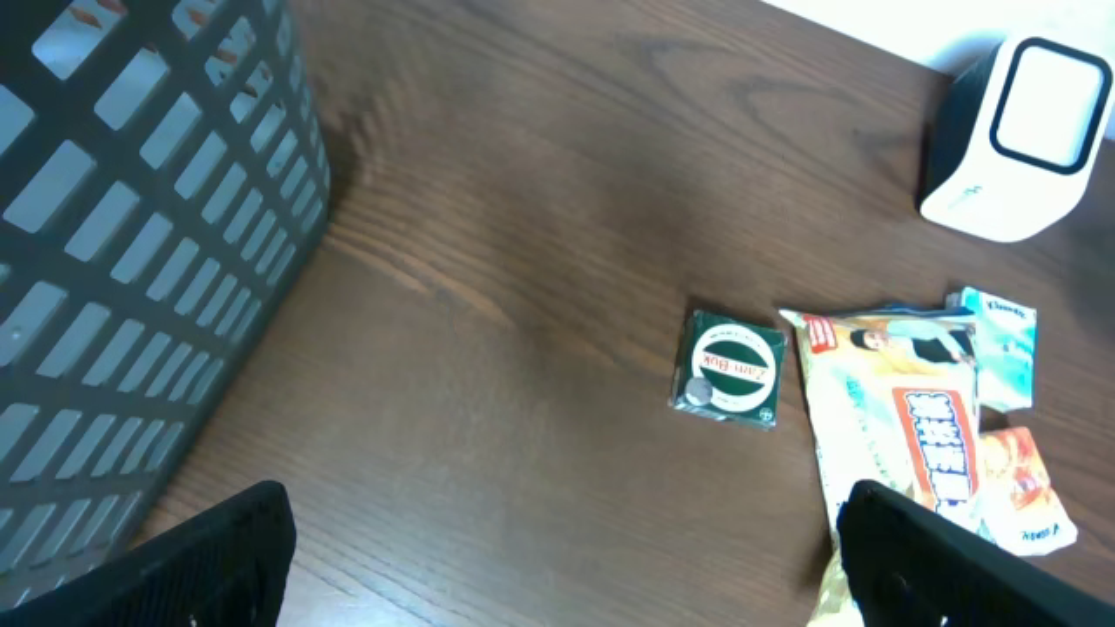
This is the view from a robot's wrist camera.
How far into the scene is the green packet at column 729, row 354, counting from the camera?
[a] 739mm
[b] 359mm
[c] 85mm
[d] 174mm
b
Judging by the image, how wide do you think the green packet at column 729, row 354 is?
[a] 557mm
[b] 65mm
[c] 272mm
[d] 132mm
b
